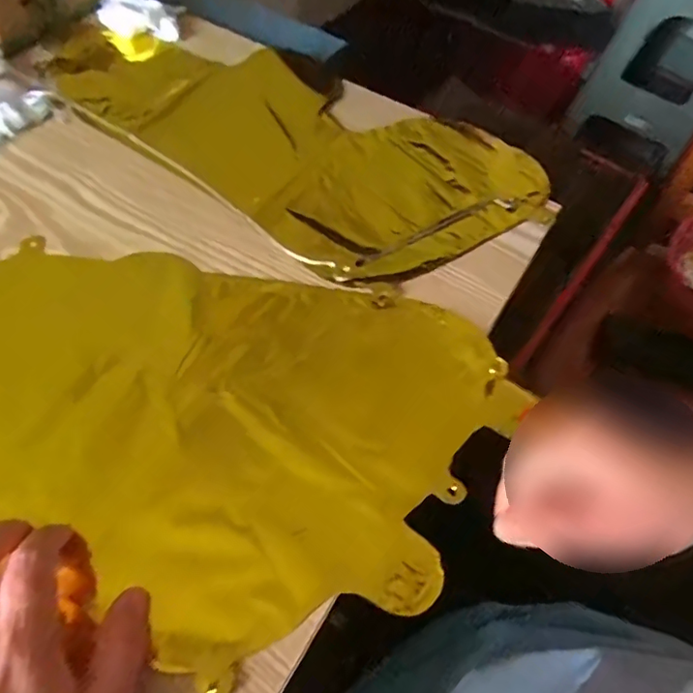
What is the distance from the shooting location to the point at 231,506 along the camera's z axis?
31.1 cm

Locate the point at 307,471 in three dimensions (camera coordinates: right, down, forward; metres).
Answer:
(-0.023, 0.072, 0.325)

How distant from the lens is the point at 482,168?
46.5cm

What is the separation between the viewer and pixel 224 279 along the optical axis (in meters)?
0.399

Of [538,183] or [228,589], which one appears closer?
[228,589]

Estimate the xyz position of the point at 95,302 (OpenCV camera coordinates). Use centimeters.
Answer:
(-17.1, -3.0, 38.3)

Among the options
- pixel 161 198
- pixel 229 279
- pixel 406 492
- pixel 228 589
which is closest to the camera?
pixel 228 589

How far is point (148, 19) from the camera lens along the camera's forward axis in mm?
534

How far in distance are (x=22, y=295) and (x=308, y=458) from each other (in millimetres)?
228

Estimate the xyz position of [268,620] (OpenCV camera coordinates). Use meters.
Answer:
(-0.039, 0.137, 0.282)

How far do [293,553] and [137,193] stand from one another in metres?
0.302

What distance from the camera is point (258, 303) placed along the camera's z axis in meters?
0.389

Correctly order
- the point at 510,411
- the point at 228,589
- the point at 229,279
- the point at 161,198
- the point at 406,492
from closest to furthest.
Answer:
1. the point at 228,589
2. the point at 406,492
3. the point at 510,411
4. the point at 229,279
5. the point at 161,198

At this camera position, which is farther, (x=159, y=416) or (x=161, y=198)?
(x=161, y=198)

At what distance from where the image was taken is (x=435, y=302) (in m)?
0.400

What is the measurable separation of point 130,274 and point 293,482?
19.2cm

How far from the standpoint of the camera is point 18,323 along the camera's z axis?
37.1 cm

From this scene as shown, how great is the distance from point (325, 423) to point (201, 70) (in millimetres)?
386

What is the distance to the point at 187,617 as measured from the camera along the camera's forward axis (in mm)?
282

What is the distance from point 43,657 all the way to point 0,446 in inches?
5.38

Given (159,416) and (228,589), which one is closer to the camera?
(228,589)

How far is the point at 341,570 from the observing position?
29.7cm
